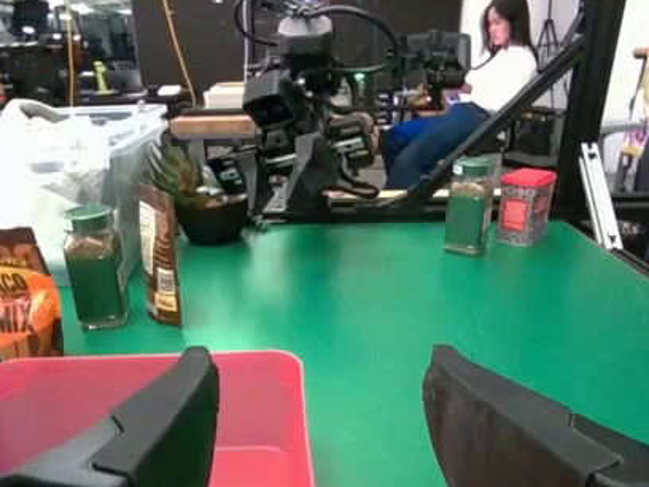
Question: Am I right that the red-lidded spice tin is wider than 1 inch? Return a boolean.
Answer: true

